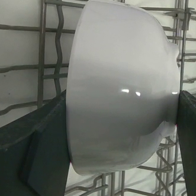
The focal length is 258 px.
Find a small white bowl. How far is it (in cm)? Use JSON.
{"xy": [122, 85], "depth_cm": 11.5}
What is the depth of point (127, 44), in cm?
12.2
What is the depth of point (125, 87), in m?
0.115
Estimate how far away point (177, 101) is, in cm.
13.1
